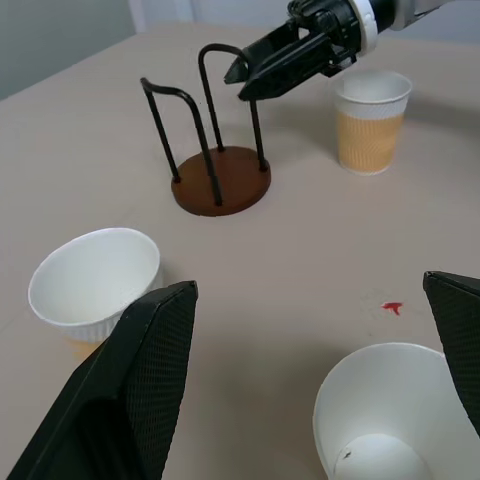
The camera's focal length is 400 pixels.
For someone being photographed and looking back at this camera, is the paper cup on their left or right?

Left.

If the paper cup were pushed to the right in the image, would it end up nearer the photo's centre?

No.

